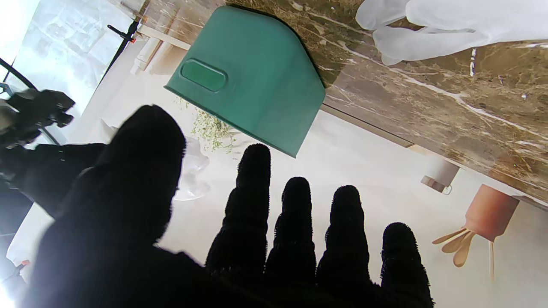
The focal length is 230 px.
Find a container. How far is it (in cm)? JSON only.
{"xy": [252, 81], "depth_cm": 28.6}
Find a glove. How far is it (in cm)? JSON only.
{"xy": [432, 26], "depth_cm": 16.4}
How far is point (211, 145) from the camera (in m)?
0.76
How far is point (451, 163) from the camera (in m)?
0.52
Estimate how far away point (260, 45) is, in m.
0.29
